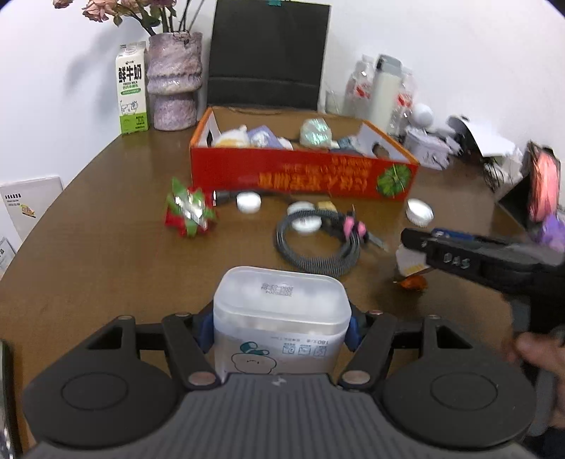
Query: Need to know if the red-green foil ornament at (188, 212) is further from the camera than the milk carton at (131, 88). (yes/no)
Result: No
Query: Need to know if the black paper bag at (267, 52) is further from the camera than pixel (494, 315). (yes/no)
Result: Yes
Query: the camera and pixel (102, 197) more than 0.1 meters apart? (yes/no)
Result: Yes
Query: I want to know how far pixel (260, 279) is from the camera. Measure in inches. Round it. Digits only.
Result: 4
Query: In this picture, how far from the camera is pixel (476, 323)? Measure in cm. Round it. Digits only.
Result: 21
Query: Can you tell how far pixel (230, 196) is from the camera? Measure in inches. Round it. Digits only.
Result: 13
